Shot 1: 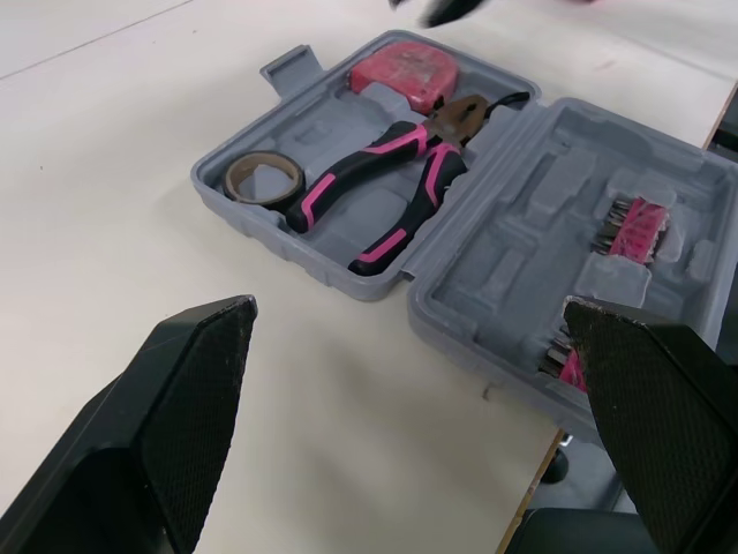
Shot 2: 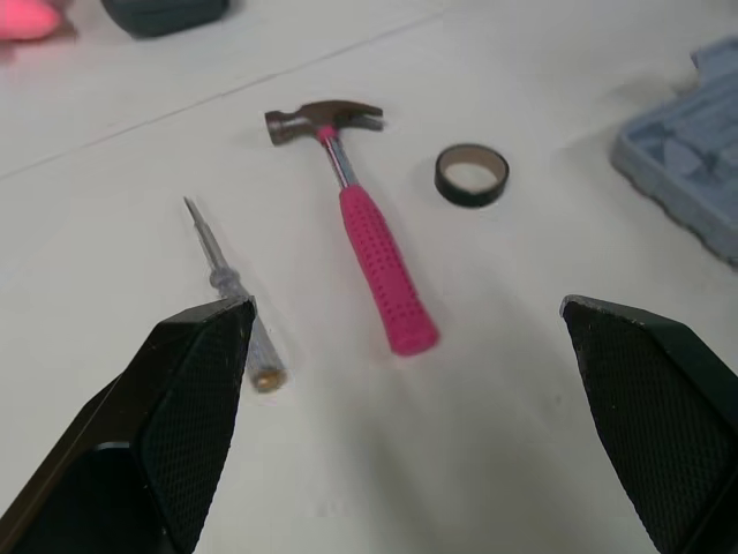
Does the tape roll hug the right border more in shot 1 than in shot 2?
no
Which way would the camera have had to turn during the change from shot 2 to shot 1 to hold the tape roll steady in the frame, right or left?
left
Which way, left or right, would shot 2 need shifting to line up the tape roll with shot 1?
left
